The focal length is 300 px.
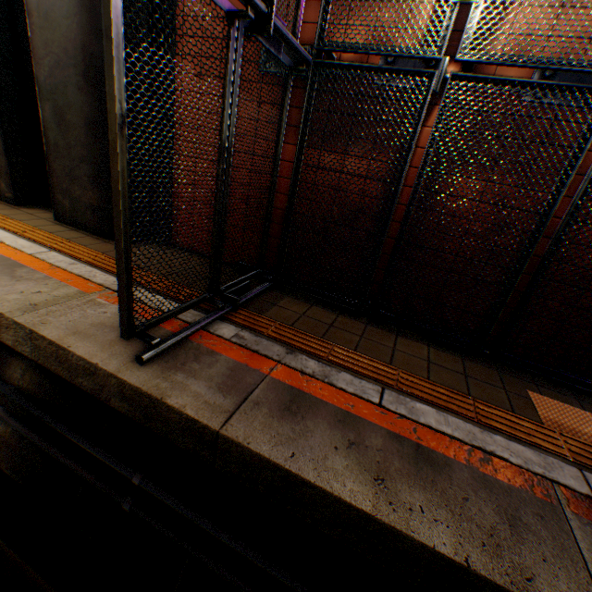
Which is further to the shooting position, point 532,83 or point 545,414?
point 545,414

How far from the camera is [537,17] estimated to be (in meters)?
2.41

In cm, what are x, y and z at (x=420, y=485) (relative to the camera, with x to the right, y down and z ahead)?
(72, 110, 172)

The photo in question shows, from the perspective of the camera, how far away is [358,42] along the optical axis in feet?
9.61

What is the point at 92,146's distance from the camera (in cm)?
393

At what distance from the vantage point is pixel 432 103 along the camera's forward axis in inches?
112

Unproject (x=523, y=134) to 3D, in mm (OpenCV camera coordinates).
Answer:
(1888, -1342, 2461)

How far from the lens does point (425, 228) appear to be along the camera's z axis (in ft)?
10.5

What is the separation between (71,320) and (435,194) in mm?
3455

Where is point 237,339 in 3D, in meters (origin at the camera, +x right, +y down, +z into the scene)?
(-0.53, 0.40, 2.68)

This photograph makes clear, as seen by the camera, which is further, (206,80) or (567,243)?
(206,80)

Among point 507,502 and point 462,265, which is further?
point 462,265

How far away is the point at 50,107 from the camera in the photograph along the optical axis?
4.01 metres

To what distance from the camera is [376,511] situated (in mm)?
1541

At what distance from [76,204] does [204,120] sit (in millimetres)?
2354

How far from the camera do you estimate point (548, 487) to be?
1.88 metres

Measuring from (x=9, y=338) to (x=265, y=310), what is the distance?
224 cm

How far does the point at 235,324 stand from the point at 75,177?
137 inches

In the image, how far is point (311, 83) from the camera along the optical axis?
298 centimetres

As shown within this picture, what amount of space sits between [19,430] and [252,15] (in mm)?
3633

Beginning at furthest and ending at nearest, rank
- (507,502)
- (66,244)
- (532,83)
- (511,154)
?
(66,244) → (511,154) → (532,83) → (507,502)

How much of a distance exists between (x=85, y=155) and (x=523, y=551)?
5721 millimetres

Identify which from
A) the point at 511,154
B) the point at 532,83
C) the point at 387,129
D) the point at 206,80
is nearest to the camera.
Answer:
the point at 532,83
